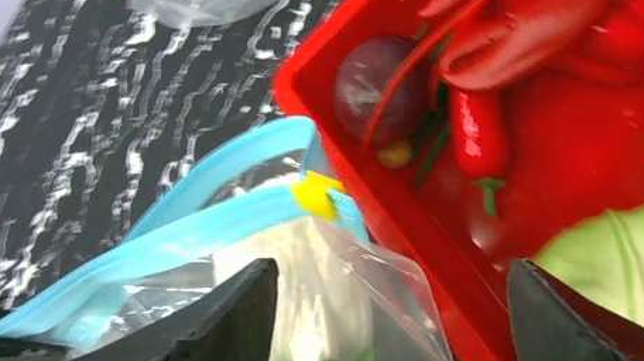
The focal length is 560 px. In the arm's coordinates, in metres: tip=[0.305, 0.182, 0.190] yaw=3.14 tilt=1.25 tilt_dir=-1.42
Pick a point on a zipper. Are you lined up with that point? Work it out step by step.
Zipper: at (153, 250)
Spot straight below the gripper: (530, 332)
Error right in the image ≈ -0.061 m
Error up in the image ≈ 0.007 m
Image right, in the arm's axes = (cos(yaw), sin(yaw)) = (cos(3.14), sin(3.14)) = (-1.000, 0.002)
Image up, in the arm's axes = (-sin(yaw), cos(yaw)) = (-0.002, -1.000)
Move = error right × image right + error up × image up = -0.061 × (-1.000, 0.002) + 0.007 × (-0.002, -1.000) = (0.061, -0.007) m
Target = tip + move = (0.305, 0.182) + (0.061, -0.007) = (0.366, 0.175) m
Distance to move = √(0.061² + (-0.007)²) = 0.061 m
Lined up (within 0.02 m)? 0.061 ≥ 0.02, so no
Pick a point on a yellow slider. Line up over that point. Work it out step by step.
Yellow slider: at (315, 193)
Spot straight below the gripper: (530, 332)
Error right in the image ≈ -0.014 m
Error up in the image ≈ 0.019 m
Image right, in the arm's axes = (cos(yaw), sin(yaw)) = (cos(3.14), sin(3.14)) = (-1.000, 0.002)
Image up, in the arm's axes = (-sin(yaw), cos(yaw)) = (-0.002, -1.000)
Move = error right × image right + error up × image up = -0.014 × (-1.000, 0.002) + 0.019 × (-0.002, -1.000) = (0.014, -0.019) m
Target = tip + move = (0.305, 0.182) + (0.014, -0.019) = (0.319, 0.163) m
Distance to move = √(0.014² + (-0.019)²) = 0.024 m
Lined up before the move (within 0.02 m)? 0.024 ≥ 0.02, so no
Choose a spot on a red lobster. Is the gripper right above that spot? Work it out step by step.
Red lobster: at (540, 33)
Spot straight below the gripper: (530, 332)
Error right in the image ≈ 0.034 m
Error up in the image ≈ 0.125 m
Image right, in the arm's axes = (cos(yaw), sin(yaw)) = (cos(3.14), sin(3.14)) = (-1.000, 0.002)
Image up, in the arm's axes = (-sin(yaw), cos(yaw)) = (-0.002, -1.000)
Move = error right × image right + error up × image up = 0.034 × (-1.000, 0.002) + 0.125 × (-0.002, -1.000) = (-0.034, -0.125) m
Target = tip + move = (0.305, 0.182) + (-0.034, -0.125) = (0.271, 0.057) m
Distance to move = √((-0.034)² + (-0.125)²) = 0.130 m
Lined up (within 0.02 m)? 0.130 ≥ 0.02, so no
